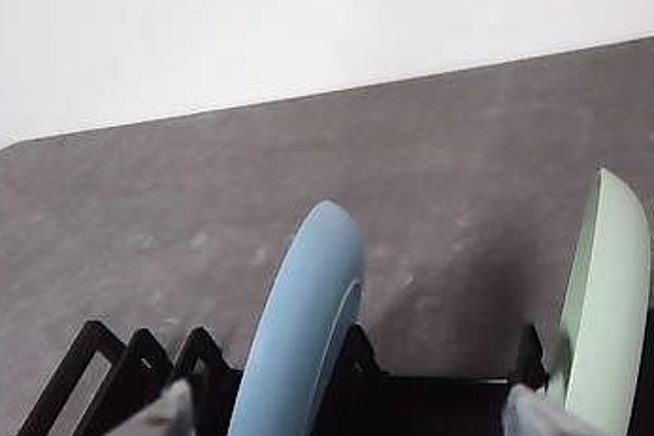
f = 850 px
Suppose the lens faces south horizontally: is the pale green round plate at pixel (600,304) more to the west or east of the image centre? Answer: west
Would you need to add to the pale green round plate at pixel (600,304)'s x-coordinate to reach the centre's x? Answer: no
